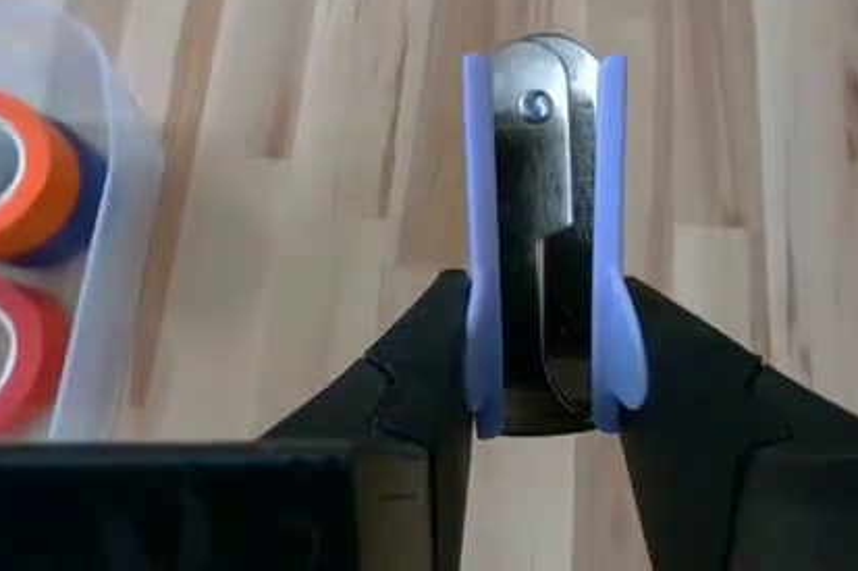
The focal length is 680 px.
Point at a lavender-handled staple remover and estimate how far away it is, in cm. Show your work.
Location: (553, 354)
Opposite edges: (539, 35), (559, 431)
Size in the image = sqrt((559 - 539)**2 + (431 - 35)**2) = 397 px
Physical size ~ 5.6 cm
Distance from the camera = focal length * physical size / size in the image = 680 * 5.6 / 397 = 9.6 cm
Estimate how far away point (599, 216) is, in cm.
9.3
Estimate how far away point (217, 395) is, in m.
0.281
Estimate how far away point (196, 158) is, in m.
0.308
